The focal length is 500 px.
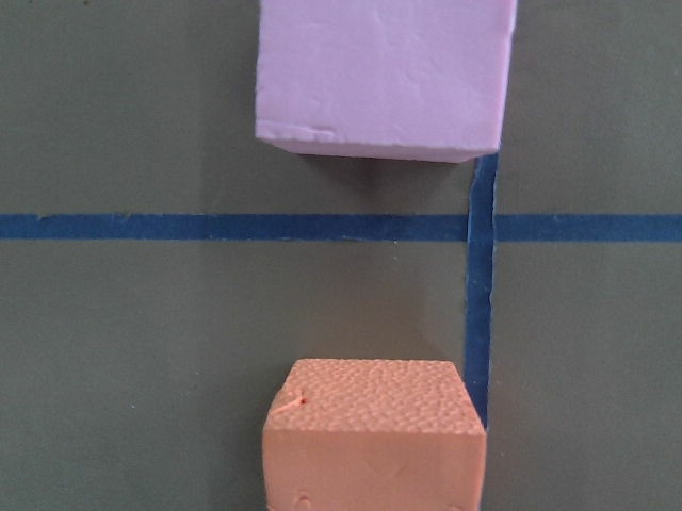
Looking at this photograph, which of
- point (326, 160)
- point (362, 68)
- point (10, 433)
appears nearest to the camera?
point (362, 68)

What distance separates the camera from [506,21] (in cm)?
11.4

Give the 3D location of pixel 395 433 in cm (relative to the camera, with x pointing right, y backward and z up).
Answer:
(1.4, -13.1, -4.6)

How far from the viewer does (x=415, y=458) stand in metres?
0.131

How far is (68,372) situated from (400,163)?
0.152 meters

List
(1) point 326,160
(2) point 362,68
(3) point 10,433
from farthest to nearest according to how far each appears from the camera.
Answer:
(3) point 10,433
(1) point 326,160
(2) point 362,68

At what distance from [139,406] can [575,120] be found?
19.4cm

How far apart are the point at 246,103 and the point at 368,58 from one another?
0.240 ft

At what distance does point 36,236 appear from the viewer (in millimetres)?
188

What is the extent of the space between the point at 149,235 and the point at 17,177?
0.180ft

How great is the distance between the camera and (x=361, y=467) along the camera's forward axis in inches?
5.20

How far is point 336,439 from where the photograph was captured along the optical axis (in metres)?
0.131

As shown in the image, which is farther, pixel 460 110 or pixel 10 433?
pixel 10 433

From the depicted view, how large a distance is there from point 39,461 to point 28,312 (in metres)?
0.062

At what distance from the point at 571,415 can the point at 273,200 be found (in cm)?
13.7

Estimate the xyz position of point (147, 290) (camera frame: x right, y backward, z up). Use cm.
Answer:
(-7.4, -18.9, -1.2)

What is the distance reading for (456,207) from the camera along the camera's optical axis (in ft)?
0.584

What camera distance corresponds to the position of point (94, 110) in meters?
0.181

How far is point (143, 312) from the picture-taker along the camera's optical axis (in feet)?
0.623

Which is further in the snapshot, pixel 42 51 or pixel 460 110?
pixel 42 51

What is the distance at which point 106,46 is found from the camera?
0.178 metres

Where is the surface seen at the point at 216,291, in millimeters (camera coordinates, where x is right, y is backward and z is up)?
(-47, -187, -12)

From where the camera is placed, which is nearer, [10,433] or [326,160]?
[326,160]
